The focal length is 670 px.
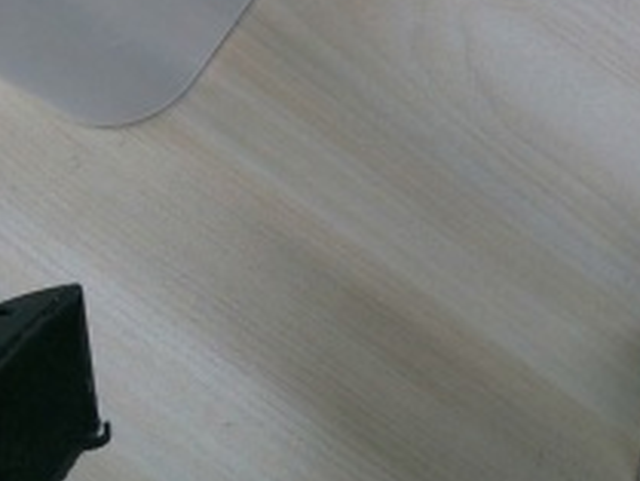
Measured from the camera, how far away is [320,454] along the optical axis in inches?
6.74

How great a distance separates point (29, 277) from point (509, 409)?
5.21 inches

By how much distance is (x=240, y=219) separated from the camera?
0.179 m

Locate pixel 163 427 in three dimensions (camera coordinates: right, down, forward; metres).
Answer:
(-0.041, 0.049, 0.175)

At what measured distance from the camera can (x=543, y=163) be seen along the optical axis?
175 millimetres

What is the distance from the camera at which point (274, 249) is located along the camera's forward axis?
178mm

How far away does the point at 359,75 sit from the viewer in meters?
0.181

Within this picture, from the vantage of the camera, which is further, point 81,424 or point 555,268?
point 555,268

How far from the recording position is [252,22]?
0.606 ft

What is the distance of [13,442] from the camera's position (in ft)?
0.241

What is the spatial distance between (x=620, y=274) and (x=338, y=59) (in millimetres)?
94

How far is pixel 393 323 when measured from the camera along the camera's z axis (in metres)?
0.173

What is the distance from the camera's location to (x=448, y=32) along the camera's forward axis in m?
0.180

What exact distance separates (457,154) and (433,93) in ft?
0.059

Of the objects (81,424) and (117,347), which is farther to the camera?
(117,347)

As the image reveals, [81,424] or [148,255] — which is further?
[148,255]

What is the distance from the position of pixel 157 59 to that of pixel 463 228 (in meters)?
0.095

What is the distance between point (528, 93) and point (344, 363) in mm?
87

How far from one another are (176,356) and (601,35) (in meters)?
0.142

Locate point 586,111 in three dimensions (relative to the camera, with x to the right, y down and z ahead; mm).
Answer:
(71, -34, 175)

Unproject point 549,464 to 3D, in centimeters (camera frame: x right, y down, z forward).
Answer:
(5.9, 5.8, 16.6)
